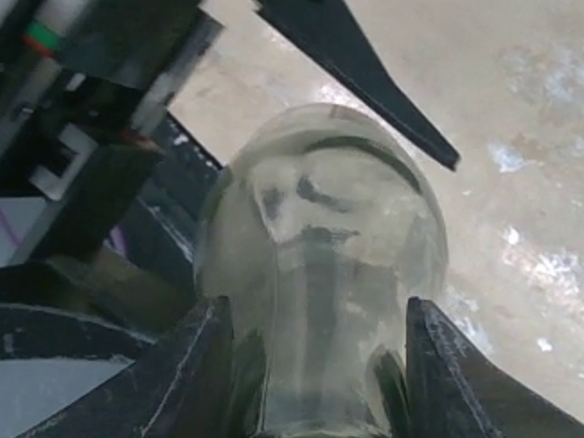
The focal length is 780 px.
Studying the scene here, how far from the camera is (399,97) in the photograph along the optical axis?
225mm

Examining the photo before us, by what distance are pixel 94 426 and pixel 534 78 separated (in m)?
0.417

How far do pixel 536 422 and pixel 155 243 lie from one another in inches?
20.55

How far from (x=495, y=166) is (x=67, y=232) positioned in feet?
0.998

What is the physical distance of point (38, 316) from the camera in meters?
0.205

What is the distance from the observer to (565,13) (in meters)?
0.441

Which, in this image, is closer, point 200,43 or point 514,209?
point 200,43

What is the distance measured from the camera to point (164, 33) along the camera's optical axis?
206mm

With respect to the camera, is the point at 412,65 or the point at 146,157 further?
the point at 412,65

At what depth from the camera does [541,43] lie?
45.0 centimetres

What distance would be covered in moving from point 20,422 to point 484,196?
1.475ft

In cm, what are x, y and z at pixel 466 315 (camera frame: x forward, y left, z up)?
(49.4, -11.2, -6.1)

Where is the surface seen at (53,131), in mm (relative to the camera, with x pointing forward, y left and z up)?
(222, 67, 24)

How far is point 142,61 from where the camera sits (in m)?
0.207

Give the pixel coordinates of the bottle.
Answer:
(322, 216)

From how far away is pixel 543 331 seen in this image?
0.474m

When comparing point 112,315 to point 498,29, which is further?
point 498,29

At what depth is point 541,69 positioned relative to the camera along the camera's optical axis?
1.482ft
